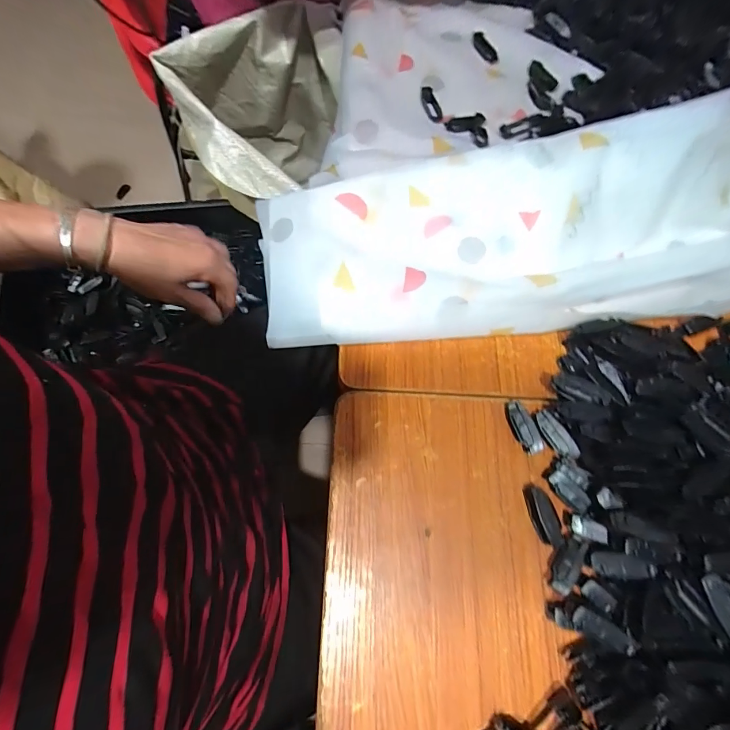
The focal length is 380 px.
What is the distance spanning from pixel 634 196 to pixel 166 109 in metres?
0.91

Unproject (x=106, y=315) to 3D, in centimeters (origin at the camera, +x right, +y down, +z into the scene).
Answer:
(-52.3, -10.0, 76.5)

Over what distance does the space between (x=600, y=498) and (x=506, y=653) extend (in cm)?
14.5

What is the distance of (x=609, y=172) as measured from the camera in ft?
1.28

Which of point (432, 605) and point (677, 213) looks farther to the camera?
point (677, 213)

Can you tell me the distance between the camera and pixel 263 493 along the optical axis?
0.41 meters

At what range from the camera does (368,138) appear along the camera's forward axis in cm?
45.2

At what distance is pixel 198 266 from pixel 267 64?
1.663 ft

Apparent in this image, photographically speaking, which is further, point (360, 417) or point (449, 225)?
point (449, 225)

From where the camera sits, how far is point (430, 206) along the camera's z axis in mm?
404

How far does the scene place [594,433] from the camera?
330 mm

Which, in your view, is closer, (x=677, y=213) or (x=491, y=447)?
(x=491, y=447)

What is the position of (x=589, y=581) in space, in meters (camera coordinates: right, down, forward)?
(0.183, 0.177, 0.309)

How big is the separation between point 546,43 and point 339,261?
19.28 inches

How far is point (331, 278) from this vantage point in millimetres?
373

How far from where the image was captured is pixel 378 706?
0.28 metres

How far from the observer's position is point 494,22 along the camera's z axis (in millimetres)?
560

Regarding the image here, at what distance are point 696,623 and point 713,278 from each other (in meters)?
0.34

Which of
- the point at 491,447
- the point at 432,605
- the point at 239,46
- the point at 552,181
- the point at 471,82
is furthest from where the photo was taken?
the point at 239,46

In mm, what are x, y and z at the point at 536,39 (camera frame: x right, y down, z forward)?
(246, -467, 542)

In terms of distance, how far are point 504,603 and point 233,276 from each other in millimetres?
405

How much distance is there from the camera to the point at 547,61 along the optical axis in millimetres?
530

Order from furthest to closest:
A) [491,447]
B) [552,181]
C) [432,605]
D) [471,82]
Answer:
1. [471,82]
2. [552,181]
3. [491,447]
4. [432,605]
